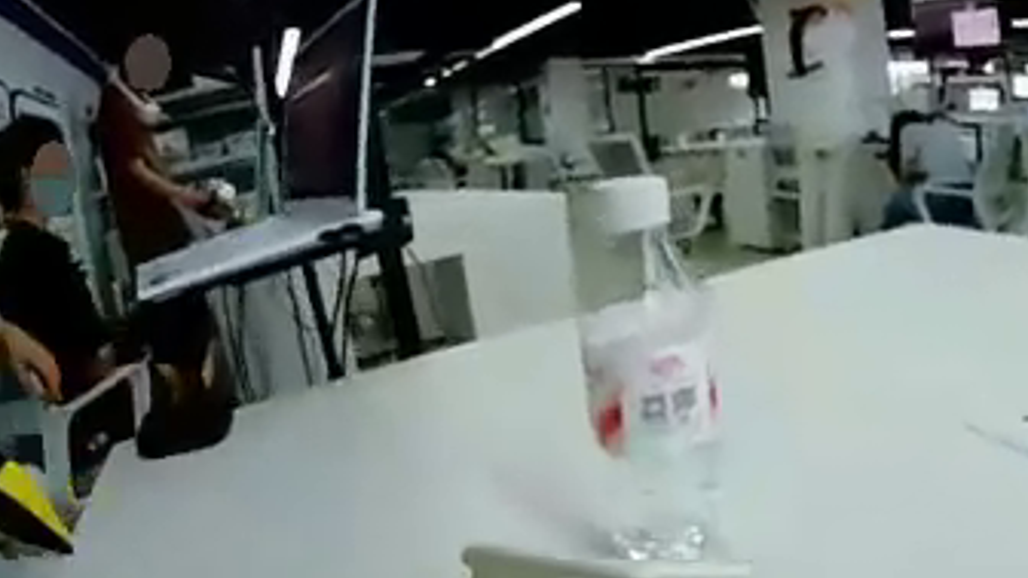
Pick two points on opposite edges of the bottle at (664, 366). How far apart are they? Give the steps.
Real span: about 5.3 cm
Endpoints: (586, 375), (711, 362)
Span in the image = sqrt((711 - 586)^2 + (375 - 362)^2) = 126 px
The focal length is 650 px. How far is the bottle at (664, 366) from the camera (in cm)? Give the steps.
Distance from the camera = focal length * real span / span in the image = 650 * 5.3 / 126 = 27.3 cm
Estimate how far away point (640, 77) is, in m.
5.301
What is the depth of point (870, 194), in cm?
326.9
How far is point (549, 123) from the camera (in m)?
5.351
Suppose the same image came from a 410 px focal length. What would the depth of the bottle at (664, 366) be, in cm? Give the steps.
Distance from the camera = focal length * real span / span in the image = 410 * 5.3 / 126 = 17.2 cm
